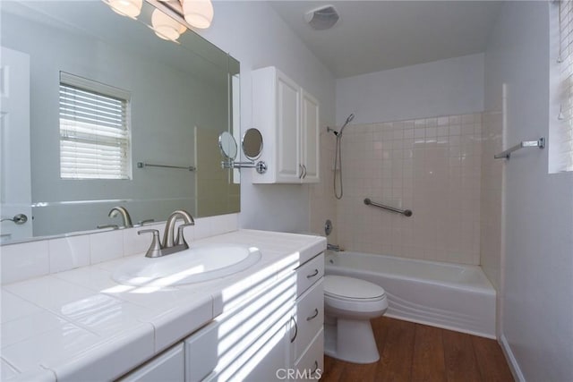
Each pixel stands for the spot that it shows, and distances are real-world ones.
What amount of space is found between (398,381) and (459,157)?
2132mm

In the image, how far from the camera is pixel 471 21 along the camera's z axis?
2062 mm

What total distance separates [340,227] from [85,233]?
269 centimetres

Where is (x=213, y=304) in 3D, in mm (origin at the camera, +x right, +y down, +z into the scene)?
(-187, 292, 674)

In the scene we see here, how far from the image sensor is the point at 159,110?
3.86 feet

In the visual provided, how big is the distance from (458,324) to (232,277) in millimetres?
2104

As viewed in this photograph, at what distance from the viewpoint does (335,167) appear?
309 cm

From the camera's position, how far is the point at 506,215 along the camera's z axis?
1810 mm

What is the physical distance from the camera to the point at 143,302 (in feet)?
2.05

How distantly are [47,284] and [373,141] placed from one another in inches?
116

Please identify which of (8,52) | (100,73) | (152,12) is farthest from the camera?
(152,12)

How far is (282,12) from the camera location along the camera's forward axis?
6.52 ft

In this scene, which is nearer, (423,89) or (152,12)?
(152,12)

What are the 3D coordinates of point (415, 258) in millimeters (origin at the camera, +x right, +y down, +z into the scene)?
(1382, 727, 2809)

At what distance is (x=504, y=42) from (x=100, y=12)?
2.41 metres

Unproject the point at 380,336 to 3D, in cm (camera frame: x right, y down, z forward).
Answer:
(71, 110, 198)

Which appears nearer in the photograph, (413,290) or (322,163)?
(413,290)

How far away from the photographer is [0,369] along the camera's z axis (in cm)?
40

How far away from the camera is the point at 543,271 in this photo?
119 centimetres

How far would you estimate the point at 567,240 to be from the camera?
988mm

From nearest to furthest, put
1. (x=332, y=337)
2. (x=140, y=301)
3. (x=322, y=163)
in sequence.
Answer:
(x=140, y=301), (x=332, y=337), (x=322, y=163)

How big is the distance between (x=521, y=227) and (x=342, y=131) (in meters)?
2.03

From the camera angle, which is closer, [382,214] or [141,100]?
[141,100]
